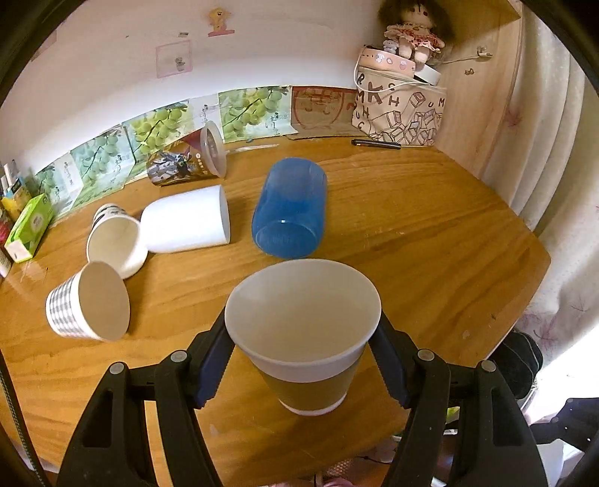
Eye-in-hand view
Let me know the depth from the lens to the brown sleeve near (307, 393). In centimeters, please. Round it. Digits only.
10
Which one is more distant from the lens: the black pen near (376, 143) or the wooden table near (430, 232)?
black pen
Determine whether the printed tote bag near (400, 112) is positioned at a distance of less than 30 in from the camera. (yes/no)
Yes.
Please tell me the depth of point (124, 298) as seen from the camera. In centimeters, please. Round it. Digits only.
17
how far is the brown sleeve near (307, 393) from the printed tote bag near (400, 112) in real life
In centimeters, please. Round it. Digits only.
50
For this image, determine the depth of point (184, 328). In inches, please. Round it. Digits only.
7
